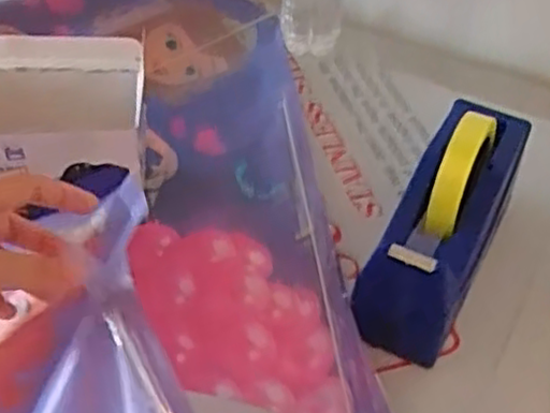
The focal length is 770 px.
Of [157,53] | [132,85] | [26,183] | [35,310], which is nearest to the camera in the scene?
[26,183]

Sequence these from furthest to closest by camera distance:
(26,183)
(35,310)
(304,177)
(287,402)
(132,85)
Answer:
1. (304,177)
2. (132,85)
3. (287,402)
4. (35,310)
5. (26,183)

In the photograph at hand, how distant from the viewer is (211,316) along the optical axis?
0.58m

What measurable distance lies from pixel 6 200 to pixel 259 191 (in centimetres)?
29.9

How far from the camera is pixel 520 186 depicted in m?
0.69

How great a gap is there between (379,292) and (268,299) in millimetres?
102

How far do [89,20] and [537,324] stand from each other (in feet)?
1.77

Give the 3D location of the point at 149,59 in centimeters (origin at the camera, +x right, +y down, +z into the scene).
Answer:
(-13.2, -15.5, 80.7)

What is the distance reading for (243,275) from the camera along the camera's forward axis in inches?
24.13

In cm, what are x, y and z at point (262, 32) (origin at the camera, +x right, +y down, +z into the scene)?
(-1.4, -19.1, 84.3)

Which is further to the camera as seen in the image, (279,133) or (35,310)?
(279,133)

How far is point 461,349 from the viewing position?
1.858 ft

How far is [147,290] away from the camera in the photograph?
59.8 cm

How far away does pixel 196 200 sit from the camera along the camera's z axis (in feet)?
2.21

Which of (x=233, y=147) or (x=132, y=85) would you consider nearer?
(x=132, y=85)

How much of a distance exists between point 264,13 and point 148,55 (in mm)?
144

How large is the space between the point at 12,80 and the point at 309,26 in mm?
330

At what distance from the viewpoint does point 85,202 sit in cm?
44.4

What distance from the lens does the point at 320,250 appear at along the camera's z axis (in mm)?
621

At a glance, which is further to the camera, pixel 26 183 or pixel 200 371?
pixel 200 371

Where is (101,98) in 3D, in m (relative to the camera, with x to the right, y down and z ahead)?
(-0.141, -0.088, 0.624)

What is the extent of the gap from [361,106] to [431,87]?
11.7 centimetres

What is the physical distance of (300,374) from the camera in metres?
0.55
